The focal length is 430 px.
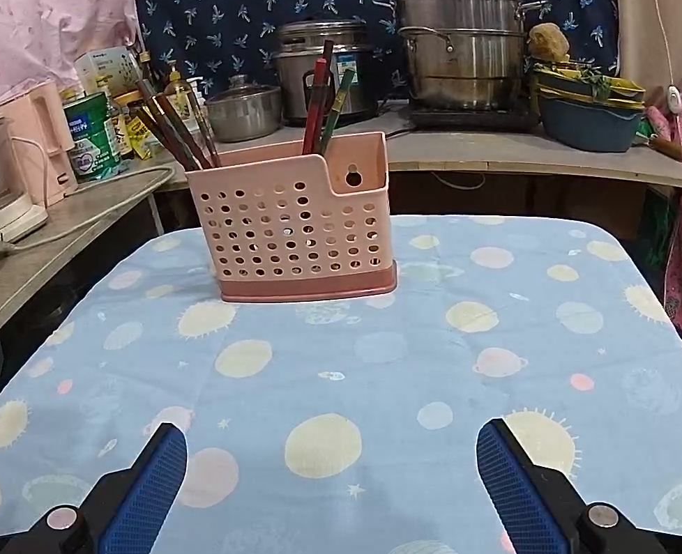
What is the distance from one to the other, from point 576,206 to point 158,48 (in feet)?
4.247

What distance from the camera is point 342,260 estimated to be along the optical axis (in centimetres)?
41.1

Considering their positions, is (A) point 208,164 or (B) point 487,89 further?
(B) point 487,89

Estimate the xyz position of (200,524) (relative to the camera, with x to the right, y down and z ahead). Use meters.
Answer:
(-0.088, 0.153, 0.227)

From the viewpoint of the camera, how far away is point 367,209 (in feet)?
1.267

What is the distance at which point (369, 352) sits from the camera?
1.148ft

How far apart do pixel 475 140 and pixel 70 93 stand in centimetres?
101.2

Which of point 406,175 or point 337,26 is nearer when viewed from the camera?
point 406,175

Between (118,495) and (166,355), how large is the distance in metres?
0.329

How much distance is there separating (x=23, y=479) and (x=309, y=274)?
0.329 meters

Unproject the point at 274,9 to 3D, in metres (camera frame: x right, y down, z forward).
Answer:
(-0.188, -0.793, 1.087)

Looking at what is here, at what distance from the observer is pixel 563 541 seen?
5.7 centimetres

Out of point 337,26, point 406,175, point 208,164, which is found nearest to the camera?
point 208,164

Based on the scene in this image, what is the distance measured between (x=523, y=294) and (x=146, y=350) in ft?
1.213

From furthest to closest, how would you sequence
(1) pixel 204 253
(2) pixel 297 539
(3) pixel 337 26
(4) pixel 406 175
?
(3) pixel 337 26 → (4) pixel 406 175 → (1) pixel 204 253 → (2) pixel 297 539

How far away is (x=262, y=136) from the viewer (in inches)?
38.66

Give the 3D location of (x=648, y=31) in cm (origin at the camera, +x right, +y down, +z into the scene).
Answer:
(80.9, -67.5, 78.9)

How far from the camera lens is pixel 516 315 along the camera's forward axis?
0.365m

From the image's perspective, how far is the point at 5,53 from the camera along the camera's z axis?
25.50 inches

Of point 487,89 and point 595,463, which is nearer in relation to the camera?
point 595,463

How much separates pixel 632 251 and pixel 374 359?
2.650 ft

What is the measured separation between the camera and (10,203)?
576 millimetres

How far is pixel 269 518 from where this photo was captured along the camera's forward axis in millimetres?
229
